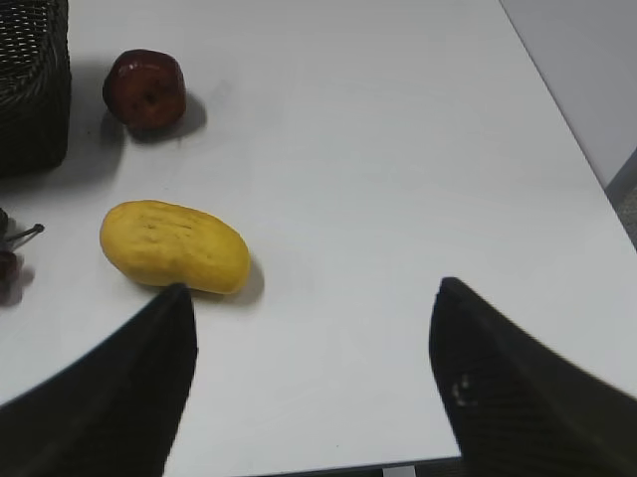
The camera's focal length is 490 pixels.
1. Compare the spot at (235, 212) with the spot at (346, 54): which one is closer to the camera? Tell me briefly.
The spot at (235, 212), by the look of it.
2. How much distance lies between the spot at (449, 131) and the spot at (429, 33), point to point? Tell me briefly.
~152 mm
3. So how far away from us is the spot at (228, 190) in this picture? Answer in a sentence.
Its depth is about 392 mm.
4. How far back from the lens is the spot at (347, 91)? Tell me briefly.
463 mm or so.
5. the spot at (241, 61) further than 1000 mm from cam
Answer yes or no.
No.
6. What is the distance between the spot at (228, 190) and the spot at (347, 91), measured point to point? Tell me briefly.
Estimated: 157 mm.
